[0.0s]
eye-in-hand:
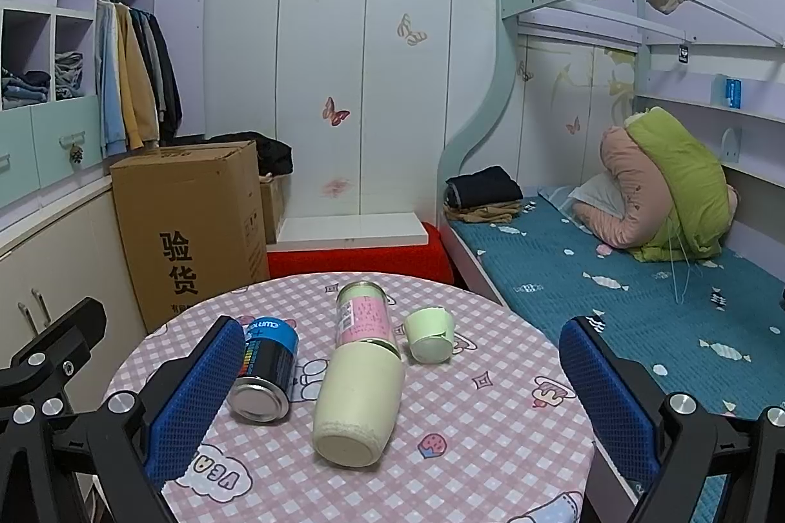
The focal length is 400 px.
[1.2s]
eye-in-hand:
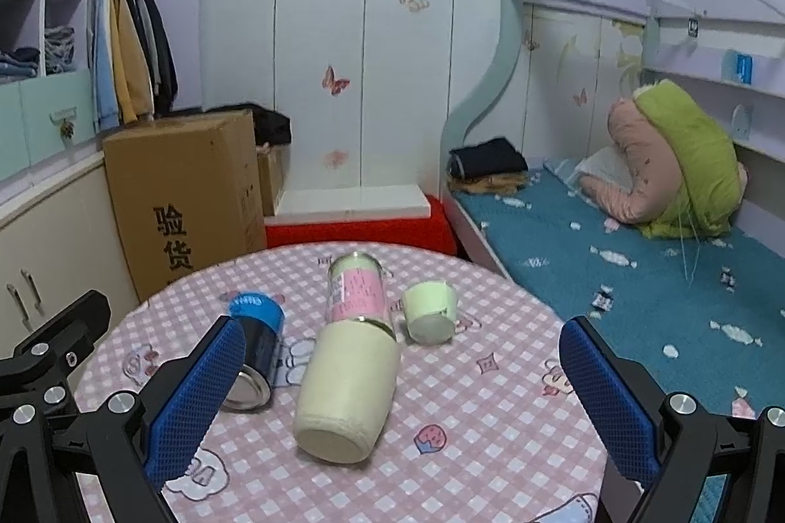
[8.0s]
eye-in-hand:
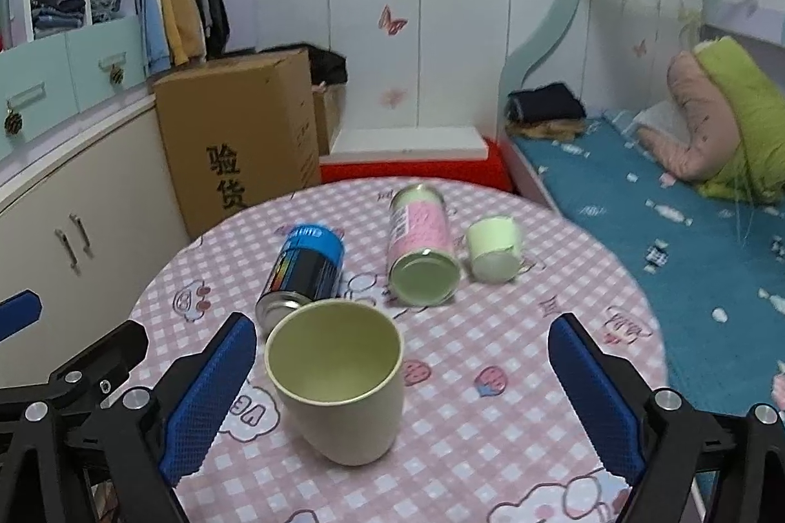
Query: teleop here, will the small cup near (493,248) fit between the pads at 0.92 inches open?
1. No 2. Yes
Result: 1. No
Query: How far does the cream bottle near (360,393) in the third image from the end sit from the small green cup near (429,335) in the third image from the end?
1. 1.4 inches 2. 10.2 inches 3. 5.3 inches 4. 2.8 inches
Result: 3. 5.3 inches
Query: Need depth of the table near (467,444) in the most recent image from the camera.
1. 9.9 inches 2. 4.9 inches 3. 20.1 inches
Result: 1. 9.9 inches
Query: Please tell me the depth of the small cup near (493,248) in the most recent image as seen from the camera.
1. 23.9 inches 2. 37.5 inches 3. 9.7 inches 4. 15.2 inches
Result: 4. 15.2 inches
